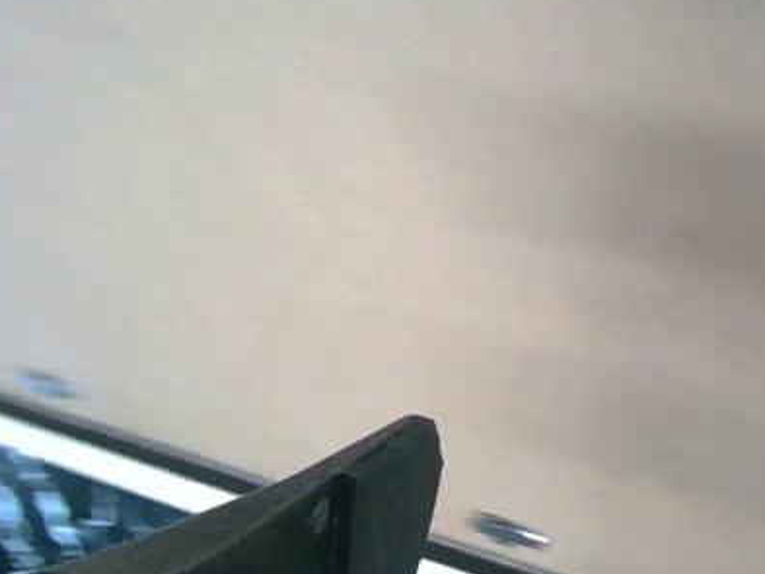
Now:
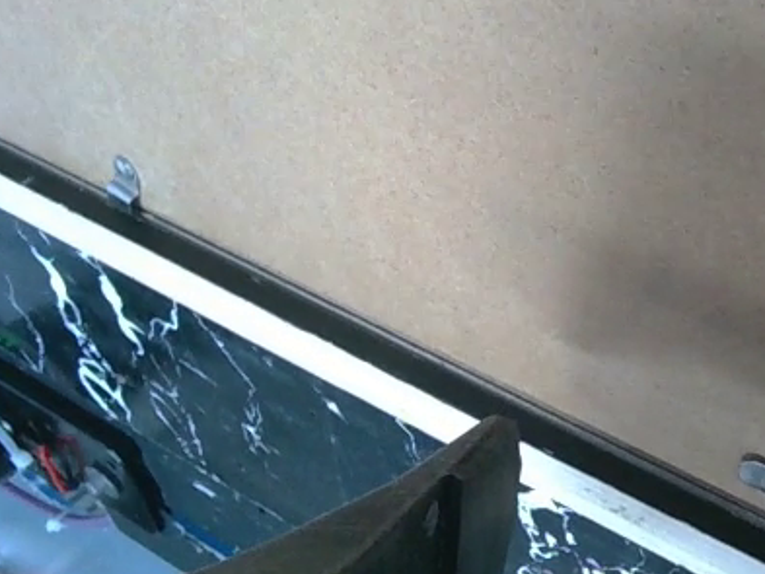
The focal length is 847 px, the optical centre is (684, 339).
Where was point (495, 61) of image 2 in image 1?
[300, 297]
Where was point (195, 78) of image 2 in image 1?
[125, 329]
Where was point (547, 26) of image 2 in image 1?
[324, 276]
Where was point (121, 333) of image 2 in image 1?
[51, 539]
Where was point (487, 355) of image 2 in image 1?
hidden
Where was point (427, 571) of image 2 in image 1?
on the gripper
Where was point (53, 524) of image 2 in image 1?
out of view
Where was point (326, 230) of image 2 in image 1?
[212, 416]
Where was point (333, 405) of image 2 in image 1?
hidden
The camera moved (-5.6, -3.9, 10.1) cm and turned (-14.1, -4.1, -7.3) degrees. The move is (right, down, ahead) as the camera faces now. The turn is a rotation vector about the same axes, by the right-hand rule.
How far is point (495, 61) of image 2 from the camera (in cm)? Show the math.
In image 1: (300, 297)
Lens distortion: small
Without the rotation = (300, 297) rotated by (14.1, 4.1, 7.3) degrees = (376, 39)
Shift in x = 376 − 495 = -119 px
Pixels from centre = 376 − 684 = -308 px
Depth = (focal length × move right − pixels from centre × move ahead) ÷ shift = (847 × (-5.6) − (-308) × 10.1) ÷ (-119) = (-4743.2 − (-3110.8)) ÷ (-119) = -1632.4 ÷ (-119) = 13.7 cm
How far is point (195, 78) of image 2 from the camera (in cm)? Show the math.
In image 1: (125, 329)
Lens distortion: small
Without the rotation = (125, 329) rotated by (14.1, 4.1, 7.3) degrees = (205, 53)
Shift in y = 53 − 78 = -25 px
Pixels from centre = 53 − 339 = -286 px
Depth = (focal length × move down − pixels from centre × move ahead) ÷ shift = (847 × (-3.9) − (-286) × 10.1) ÷ (-25) = (-3303.3 − (-2888.6)) ÷ (-25) = -414.7 ÷ (-25) = 16.6 cm
